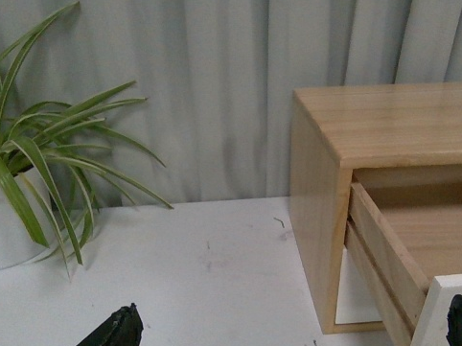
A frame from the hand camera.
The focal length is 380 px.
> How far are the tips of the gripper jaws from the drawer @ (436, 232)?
Approx. 0.323 m
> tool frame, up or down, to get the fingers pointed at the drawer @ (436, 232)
Down
